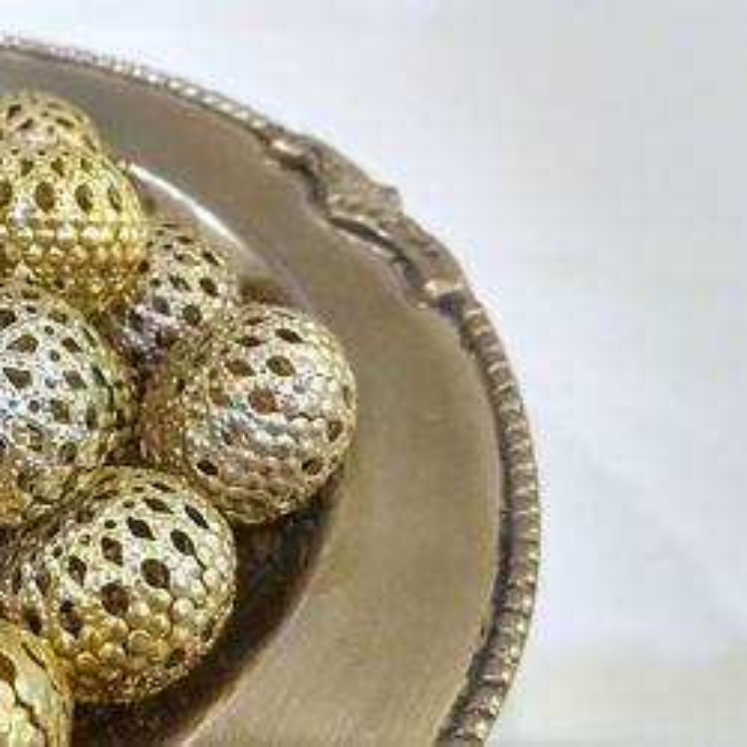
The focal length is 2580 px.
Before the grasp: does the perforated gold bead located at (x=252, y=410) fit within a 2 centimeters grip aperture? (yes/no)
no
How far into the scene is the perforated gold bead located at (x=252, y=410), counting from the camera?
roughly 40.2 centimeters
